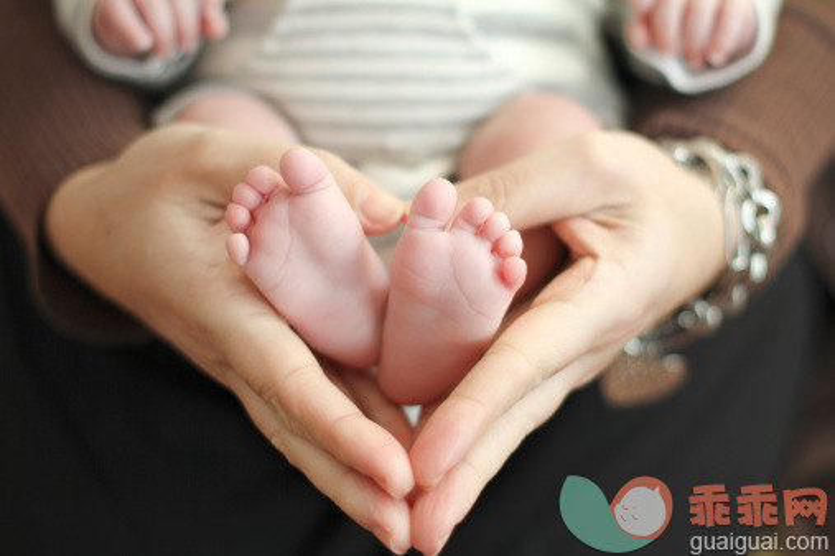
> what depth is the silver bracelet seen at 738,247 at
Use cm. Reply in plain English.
It's 37.9 cm away.
